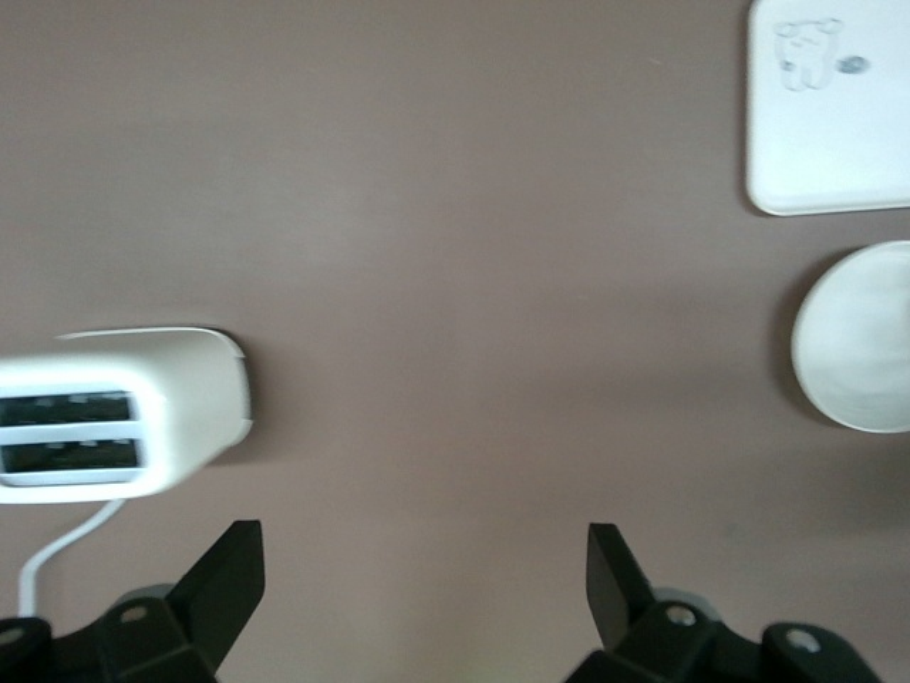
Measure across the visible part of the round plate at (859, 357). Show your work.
True size ≈ 18.3 cm
Opposite edges: (850, 255), (850, 427)
Size in the image = 427 - 255 = 172 px
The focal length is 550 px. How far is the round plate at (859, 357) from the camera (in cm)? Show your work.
Depth = focal length * true size / size in the image = 550 * 18.3 / 172 = 58.5 cm
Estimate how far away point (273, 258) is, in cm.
58.7
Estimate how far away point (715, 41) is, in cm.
54.1
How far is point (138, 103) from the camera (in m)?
0.564
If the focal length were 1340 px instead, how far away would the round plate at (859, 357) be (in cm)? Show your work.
Depth = focal length * true size / size in the image = 1340 * 18.3 / 172 = 142.6 cm
